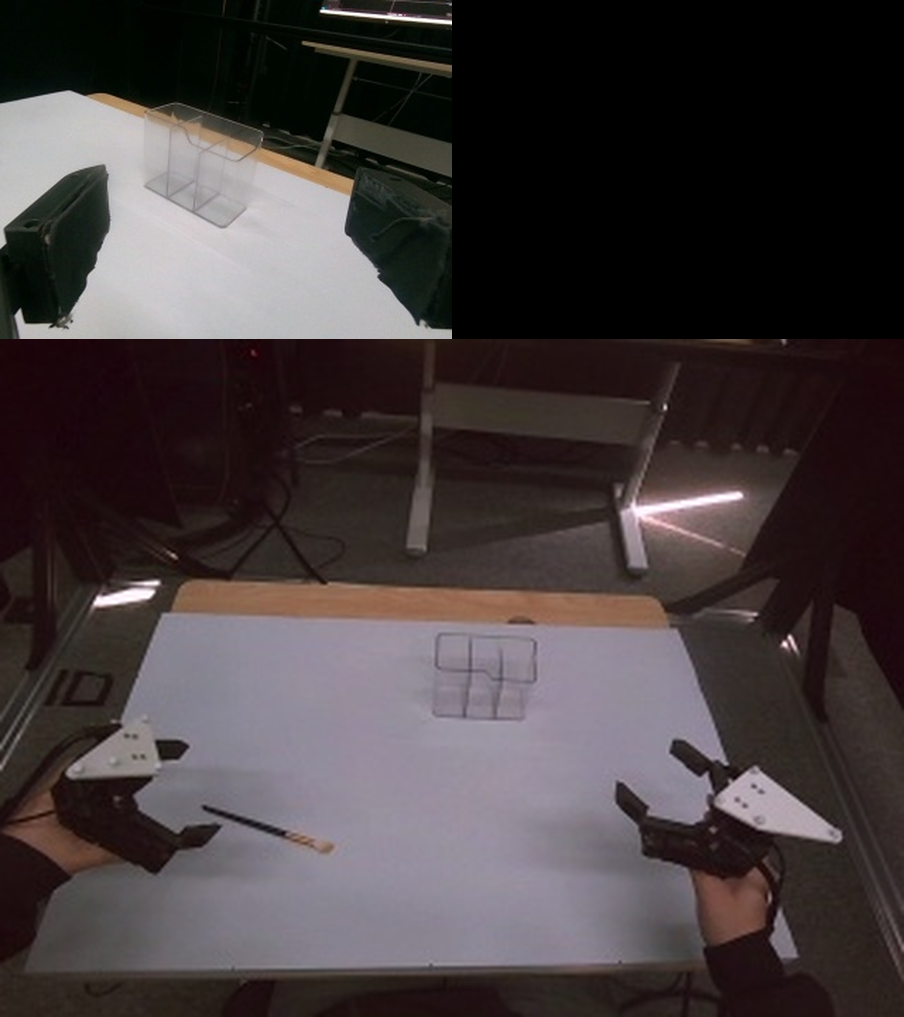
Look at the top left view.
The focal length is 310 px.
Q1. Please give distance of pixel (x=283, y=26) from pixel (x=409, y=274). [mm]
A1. Around 1139 millimeters.

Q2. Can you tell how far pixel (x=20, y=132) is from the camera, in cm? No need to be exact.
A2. Around 47 centimeters.

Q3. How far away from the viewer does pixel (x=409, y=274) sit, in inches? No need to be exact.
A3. Around 3 inches.

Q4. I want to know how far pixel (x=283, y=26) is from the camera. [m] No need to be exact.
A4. Around 1.08 meters.

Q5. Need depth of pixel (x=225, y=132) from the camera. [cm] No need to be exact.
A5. Around 36 centimeters.

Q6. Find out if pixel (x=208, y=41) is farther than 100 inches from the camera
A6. No.

